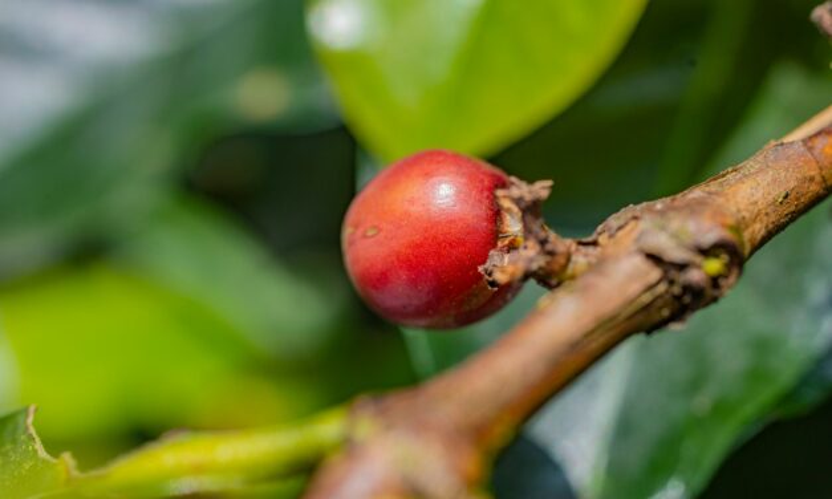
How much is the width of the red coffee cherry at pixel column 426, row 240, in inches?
0.6 in wide.

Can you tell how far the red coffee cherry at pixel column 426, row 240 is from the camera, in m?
The camera is 0.149 m from the red coffee cherry at pixel column 426, row 240.

